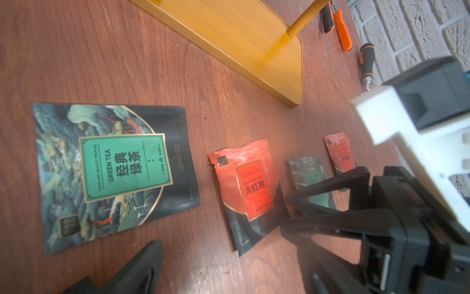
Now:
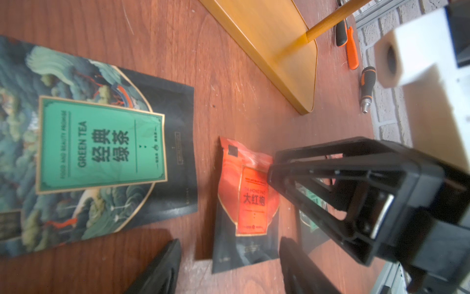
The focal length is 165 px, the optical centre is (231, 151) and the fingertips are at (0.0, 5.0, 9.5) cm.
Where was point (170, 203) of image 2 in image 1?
[177, 200]
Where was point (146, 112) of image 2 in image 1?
[150, 135]
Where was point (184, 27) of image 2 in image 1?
[172, 60]
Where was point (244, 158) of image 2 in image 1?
[234, 160]
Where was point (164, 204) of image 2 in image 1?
[173, 202]
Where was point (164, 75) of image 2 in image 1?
[161, 102]
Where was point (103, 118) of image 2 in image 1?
[120, 145]
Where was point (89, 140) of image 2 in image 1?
[113, 162]
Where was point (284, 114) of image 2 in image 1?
[273, 111]
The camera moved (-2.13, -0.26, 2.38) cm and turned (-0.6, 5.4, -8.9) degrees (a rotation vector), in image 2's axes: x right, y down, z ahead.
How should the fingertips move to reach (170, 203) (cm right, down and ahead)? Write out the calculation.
In image 1: (177, 200)
Lens distortion: small
Without the rotation = (177, 200) rotated by (0.6, -5.4, 8.9) degrees = (152, 189)
Shift in x = 152 - 170 = -18 px
Pixels from centre = 152 - 231 = -79 px
Depth = (focal length × move right - pixels from centre × move ahead) / shift = (165 × (-2.13) - (-79) × 2.38) / (-18) = (-351.45 - (-188.02)) / (-18) = -163.43 / (-18) = 9.1 cm
Right of the camera ≈ -3.4 cm
Down from the camera ≈ 2.7 cm
From the fingertips = (right, down, depth) - fingertips = (-3.4, 2.7, 9.1) - (0.0, 5.0, 9.5) = (-3.4, -2.3, -0.4) cm
Would closing now pinch that exact spot? no
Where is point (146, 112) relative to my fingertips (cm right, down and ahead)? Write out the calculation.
In image 1: (150, 135)
Lens distortion: small
Without the rotation = (150, 135) rotated by (0.6, -5.4, 8.9) degrees = (133, 118)
Shift in x = 133 - 146 = -13 px
Pixels from centre = 133 - 231 = -98 px
Depth = (focal length × move right - pixels from centre × move ahead) / shift = (165 × (-2.13) - (-98) × 2.38) / (-13) = (-351.45 - (-233.24)) / (-13) = -118.21 / (-13) = 9.1 cm
Right of the camera = (x - centre x) × depth / focal length = (146 - 231) × 9.1 / 165 = -4.7 cm
Down from the camera = (y - centre y) × depth / focal length = (112 - 151) × 9.1 / 165 = -2.2 cm
From the fingertips = (right, down, depth) - fingertips = (-4.7, -2.2, 9.1) - (0.0, 5.0, 9.5) = (-4.7, -7.2, -0.4) cm
Would closing now pinch that exact spot? no
